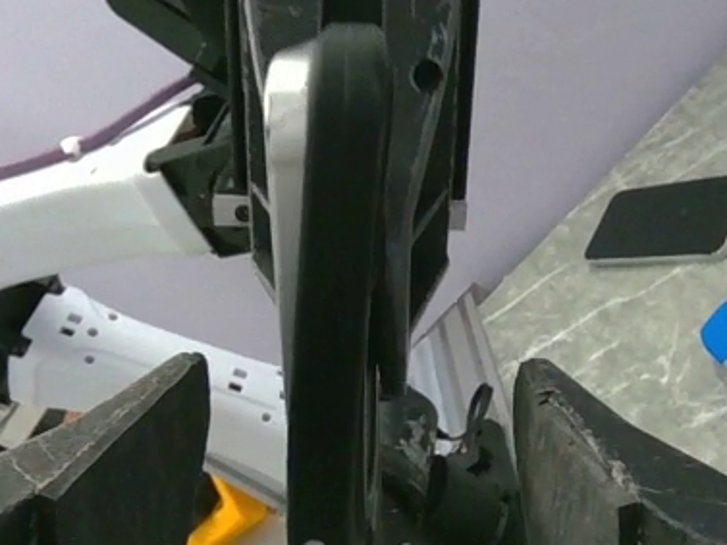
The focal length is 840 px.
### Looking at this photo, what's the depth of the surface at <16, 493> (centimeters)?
8.5

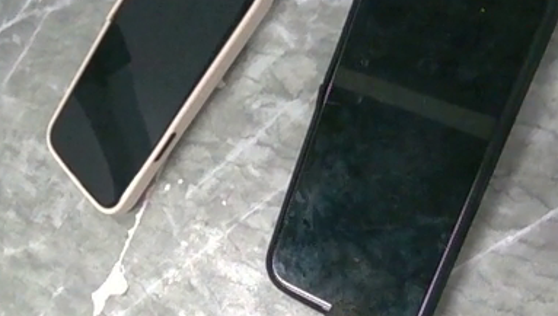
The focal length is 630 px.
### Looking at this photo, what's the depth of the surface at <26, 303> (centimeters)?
37.9

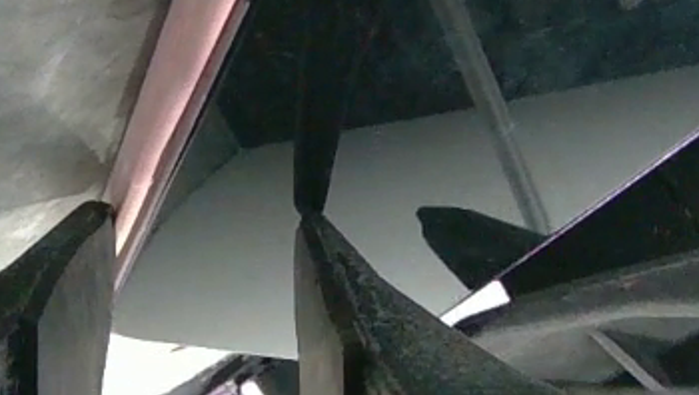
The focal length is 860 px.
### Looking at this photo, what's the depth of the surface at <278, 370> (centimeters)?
78.0

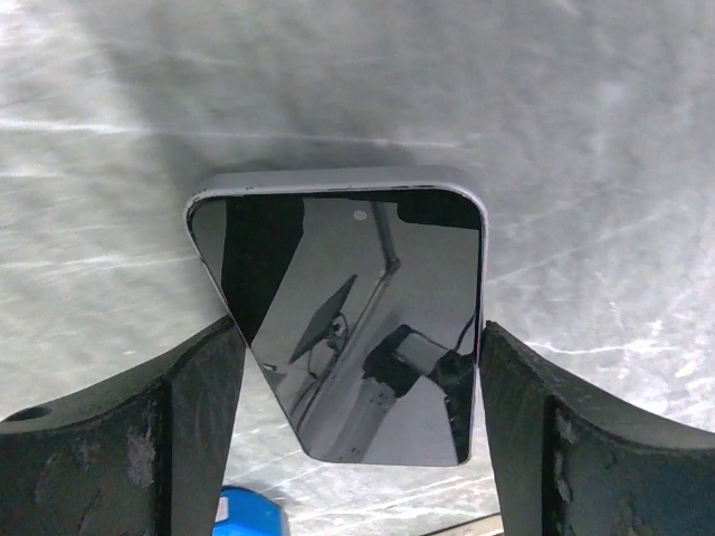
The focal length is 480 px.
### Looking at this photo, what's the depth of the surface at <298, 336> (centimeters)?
14.3

